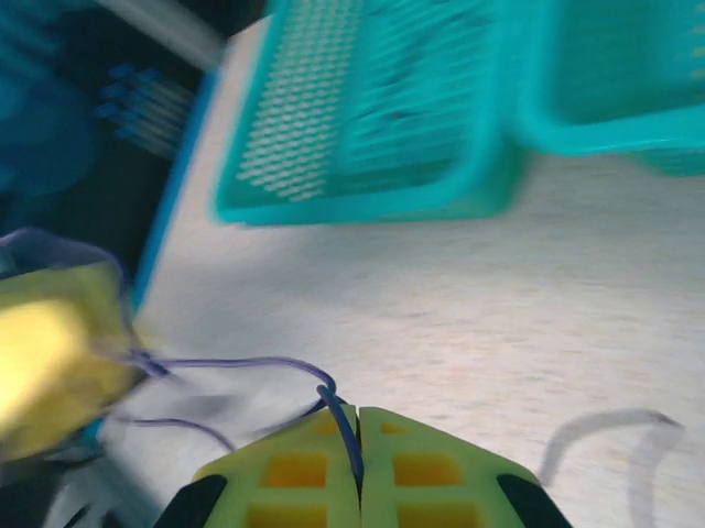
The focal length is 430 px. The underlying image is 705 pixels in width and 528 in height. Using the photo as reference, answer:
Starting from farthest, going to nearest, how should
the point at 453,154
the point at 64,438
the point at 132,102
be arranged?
the point at 132,102
the point at 453,154
the point at 64,438

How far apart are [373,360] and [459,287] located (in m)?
0.089

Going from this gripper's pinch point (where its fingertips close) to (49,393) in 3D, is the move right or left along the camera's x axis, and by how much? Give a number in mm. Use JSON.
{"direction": "left", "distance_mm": 80}

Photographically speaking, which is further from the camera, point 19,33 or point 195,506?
point 19,33

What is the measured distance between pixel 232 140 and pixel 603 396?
0.336 meters

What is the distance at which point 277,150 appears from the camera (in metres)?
0.401

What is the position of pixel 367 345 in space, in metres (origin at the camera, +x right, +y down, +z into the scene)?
(0.011, 0.062, 0.346)

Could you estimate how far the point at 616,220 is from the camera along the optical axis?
0.248 metres

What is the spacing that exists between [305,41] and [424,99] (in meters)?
0.139

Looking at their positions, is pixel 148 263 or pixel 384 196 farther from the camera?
pixel 148 263

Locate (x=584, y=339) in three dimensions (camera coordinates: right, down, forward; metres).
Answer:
(0.130, 0.040, 0.241)

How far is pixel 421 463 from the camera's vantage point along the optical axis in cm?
7.2

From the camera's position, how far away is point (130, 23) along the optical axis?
72.6cm

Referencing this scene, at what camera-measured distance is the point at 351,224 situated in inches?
15.81

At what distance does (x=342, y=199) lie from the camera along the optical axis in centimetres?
25.6

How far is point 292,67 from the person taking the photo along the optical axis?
412mm

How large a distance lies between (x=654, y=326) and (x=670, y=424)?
48mm

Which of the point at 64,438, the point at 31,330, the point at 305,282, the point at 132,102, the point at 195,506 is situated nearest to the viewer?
the point at 195,506

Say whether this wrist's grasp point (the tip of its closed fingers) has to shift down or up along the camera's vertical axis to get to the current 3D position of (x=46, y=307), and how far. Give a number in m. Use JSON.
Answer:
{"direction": "up", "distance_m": 0.025}

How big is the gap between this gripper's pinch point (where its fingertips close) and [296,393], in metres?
0.306

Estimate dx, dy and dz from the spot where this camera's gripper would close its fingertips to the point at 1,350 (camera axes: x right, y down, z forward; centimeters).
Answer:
(-8.8, -1.4, 1.2)

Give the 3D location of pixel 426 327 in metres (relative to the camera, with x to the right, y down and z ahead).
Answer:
(0.053, 0.043, 0.314)

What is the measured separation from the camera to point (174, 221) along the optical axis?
2.289ft

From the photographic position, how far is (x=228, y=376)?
0.463 meters

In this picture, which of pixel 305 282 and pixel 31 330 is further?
pixel 305 282

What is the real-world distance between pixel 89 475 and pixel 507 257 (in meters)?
0.672

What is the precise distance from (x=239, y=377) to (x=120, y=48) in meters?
0.618
